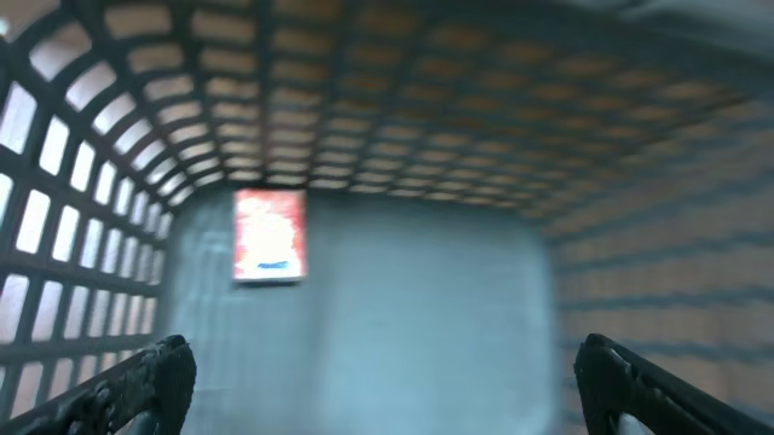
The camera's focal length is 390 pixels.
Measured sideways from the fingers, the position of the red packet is 9.4 cm to the left.
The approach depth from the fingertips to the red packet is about 20.3 cm.
